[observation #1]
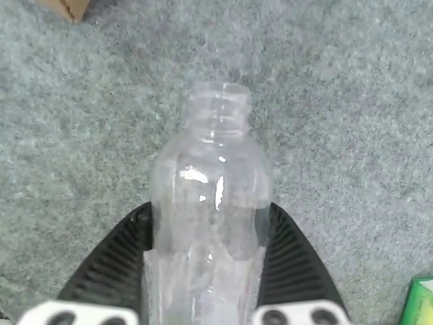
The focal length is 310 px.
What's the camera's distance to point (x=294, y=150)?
22.5 cm
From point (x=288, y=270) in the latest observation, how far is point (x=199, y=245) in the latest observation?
6.7 cm
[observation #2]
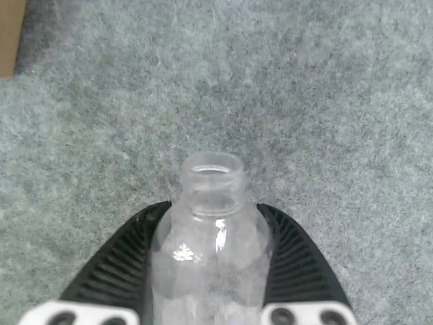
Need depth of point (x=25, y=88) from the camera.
15.9 cm
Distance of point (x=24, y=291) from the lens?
17.4 cm
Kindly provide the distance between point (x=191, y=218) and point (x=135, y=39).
10.0 cm
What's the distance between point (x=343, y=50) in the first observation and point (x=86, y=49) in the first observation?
17.2 cm
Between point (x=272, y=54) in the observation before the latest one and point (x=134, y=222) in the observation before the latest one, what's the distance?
14.6 cm
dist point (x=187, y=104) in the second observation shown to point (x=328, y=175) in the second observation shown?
10.0 cm
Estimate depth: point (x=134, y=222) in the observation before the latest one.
12.0 cm
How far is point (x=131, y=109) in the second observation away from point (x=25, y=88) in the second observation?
5.2 cm
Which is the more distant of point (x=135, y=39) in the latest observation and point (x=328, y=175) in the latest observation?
point (x=328, y=175) in the latest observation
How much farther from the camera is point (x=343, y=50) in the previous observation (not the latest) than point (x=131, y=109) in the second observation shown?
5.4 cm
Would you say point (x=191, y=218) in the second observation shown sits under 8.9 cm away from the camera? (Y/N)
N
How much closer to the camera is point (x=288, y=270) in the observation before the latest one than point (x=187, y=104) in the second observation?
7.6 cm
